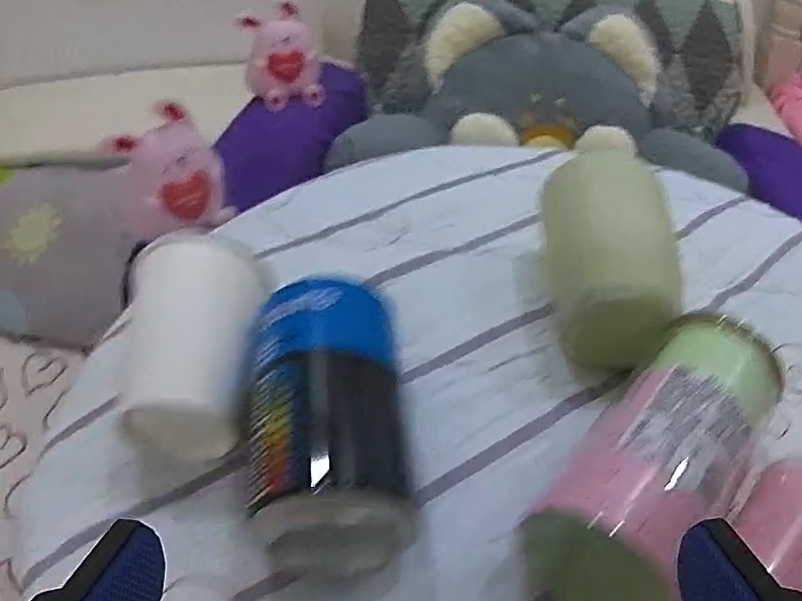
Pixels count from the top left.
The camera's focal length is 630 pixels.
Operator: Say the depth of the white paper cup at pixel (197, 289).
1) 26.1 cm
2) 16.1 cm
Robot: 1
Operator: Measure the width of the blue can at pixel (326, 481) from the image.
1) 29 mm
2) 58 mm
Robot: 2
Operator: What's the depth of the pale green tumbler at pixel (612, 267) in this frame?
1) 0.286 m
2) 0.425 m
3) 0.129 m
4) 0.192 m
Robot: 1
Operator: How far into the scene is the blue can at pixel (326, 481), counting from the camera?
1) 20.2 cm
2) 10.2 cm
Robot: 1
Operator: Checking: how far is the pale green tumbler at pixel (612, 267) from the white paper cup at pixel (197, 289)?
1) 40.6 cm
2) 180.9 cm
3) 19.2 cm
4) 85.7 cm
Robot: 3
